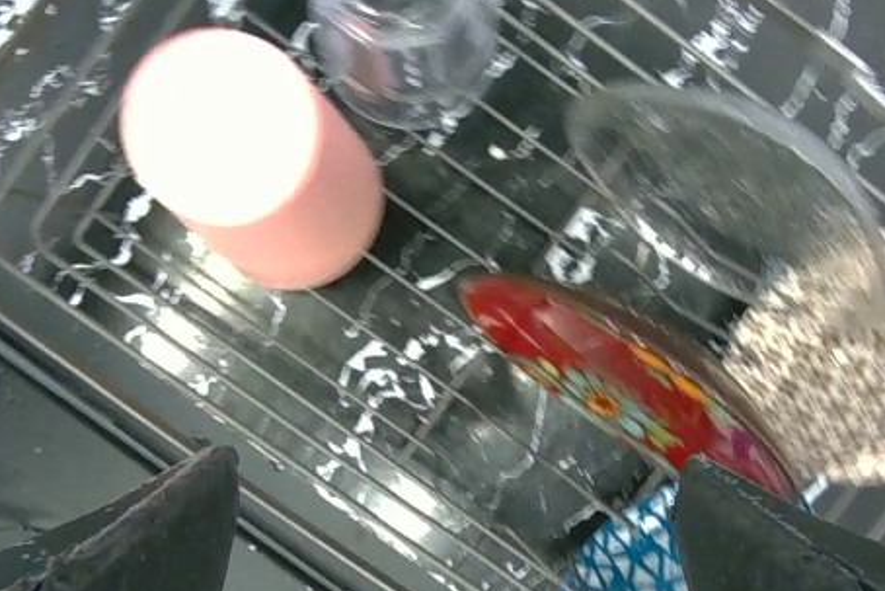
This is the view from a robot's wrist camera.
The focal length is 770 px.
- how far do the fingers have to go forward to get to the dish rack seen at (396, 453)
(Unit: metres) Round it.
- Around 0.14m.
- distance from camera to the red gold-patterned plate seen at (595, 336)? (Unit: metres) Round it.
- Around 0.28m.
- In 3D, how far are the fingertips from the salmon-pink cup? (Unit: metres) Round it.
- Around 0.14m.
- The red gold-patterned plate — left of the gripper or not?
- Nope.
- Checking alignment with the dish rack: does the arm go left or right?
- Left.
